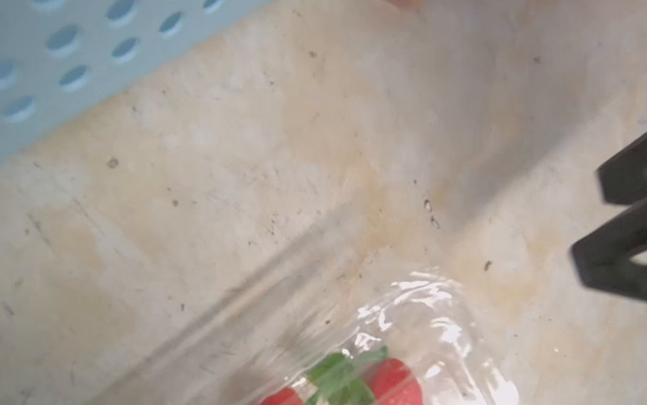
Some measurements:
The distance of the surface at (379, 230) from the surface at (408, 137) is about 1.5 in.
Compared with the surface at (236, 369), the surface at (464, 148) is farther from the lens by 2.3 in.
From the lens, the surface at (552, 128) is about 8.2 in away.
